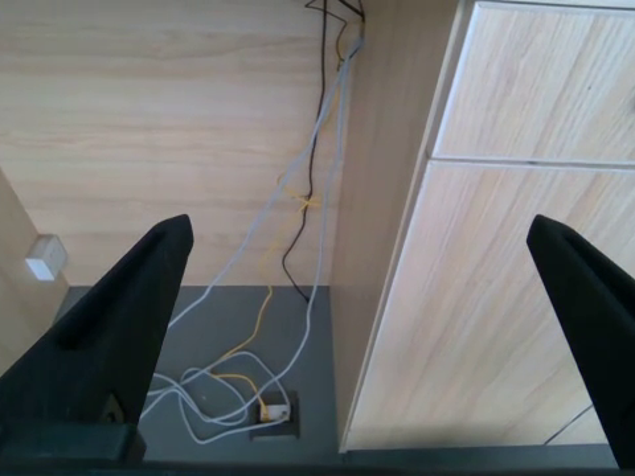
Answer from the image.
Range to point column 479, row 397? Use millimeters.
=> 705
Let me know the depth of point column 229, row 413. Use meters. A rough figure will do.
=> 1.00
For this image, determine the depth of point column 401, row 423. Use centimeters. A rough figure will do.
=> 78
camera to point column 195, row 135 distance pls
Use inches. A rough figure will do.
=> 35
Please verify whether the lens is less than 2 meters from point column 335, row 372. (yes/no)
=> Yes
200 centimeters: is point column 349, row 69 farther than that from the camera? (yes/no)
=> No
